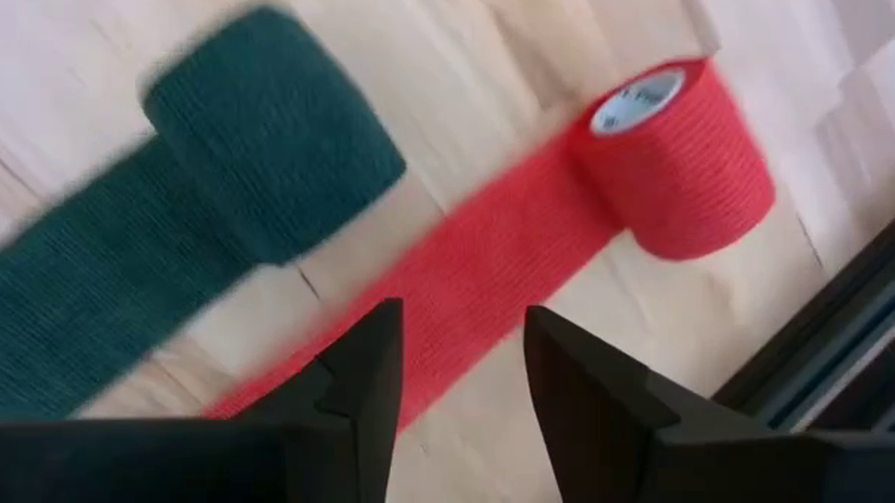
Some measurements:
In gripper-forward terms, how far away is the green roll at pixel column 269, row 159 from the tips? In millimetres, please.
8 mm
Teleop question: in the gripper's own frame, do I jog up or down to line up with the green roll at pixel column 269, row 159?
up
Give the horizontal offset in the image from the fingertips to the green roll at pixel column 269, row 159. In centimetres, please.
left 4.4 cm
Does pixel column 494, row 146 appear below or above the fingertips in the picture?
above
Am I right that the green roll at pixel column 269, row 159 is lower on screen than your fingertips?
no
